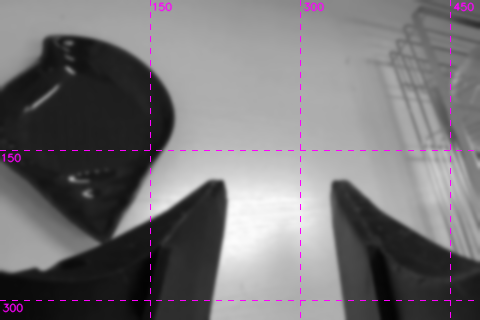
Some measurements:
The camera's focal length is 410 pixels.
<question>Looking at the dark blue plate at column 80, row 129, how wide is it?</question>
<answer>about 14.5 centimeters</answer>
